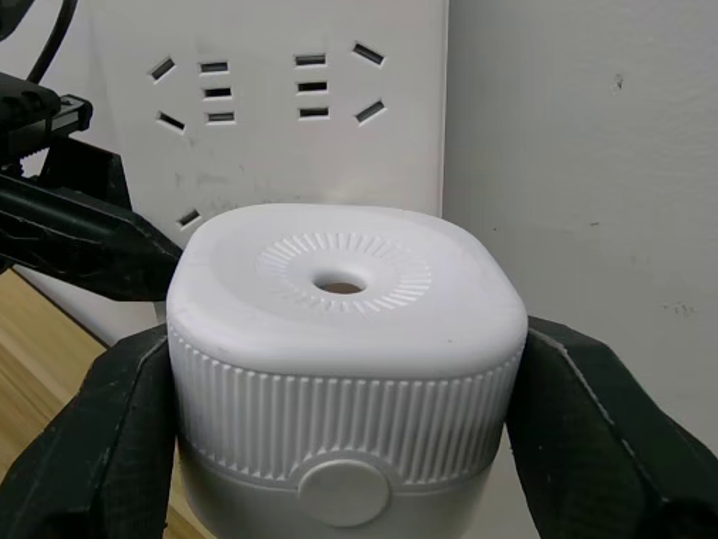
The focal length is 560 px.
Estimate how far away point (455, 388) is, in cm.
7.4
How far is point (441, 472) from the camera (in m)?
0.080
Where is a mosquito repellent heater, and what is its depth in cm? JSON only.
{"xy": [346, 371], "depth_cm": 7.2}
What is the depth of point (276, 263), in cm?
9.8
